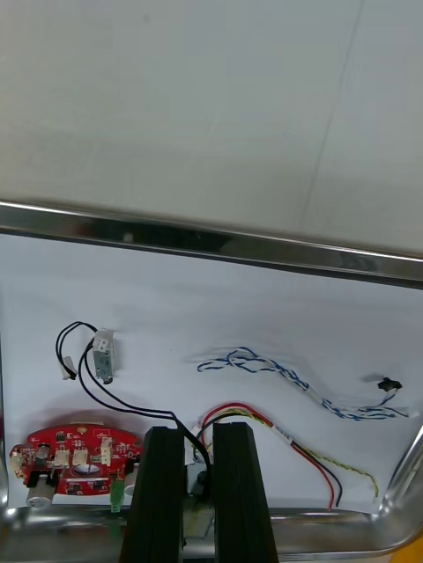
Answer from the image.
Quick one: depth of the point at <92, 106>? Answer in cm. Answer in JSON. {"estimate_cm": 15.5}
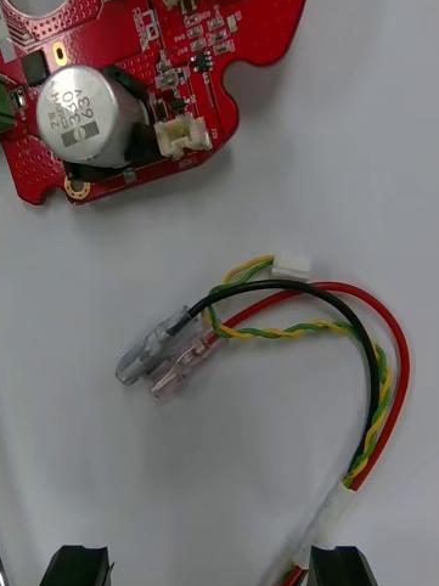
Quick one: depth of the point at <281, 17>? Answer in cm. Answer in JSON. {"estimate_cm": 8.8}
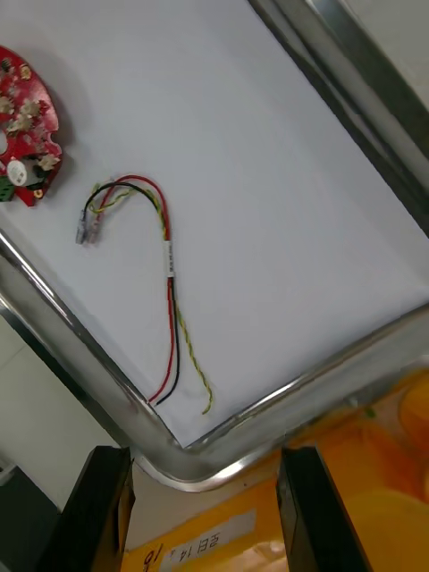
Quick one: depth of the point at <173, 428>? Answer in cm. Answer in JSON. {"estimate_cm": 26.2}
